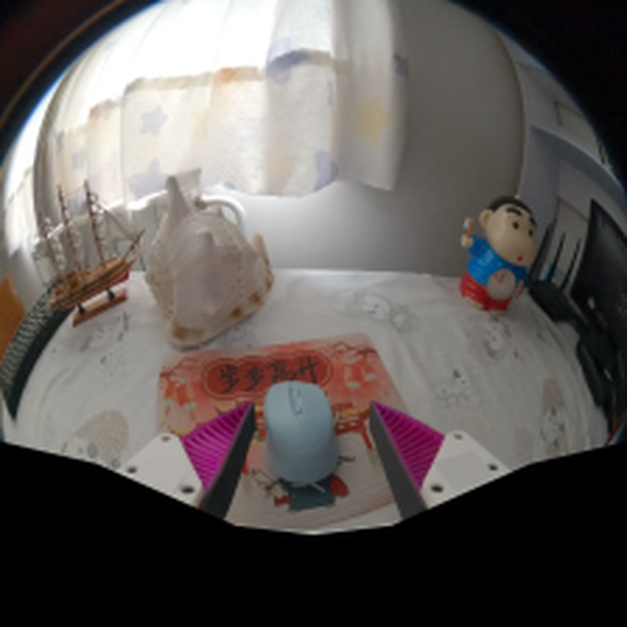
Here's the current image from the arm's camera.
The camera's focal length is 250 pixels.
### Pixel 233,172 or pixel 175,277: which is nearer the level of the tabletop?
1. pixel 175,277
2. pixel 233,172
1

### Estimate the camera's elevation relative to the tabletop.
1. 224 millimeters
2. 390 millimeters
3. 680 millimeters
1

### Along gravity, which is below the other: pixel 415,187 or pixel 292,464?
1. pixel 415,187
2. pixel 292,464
2

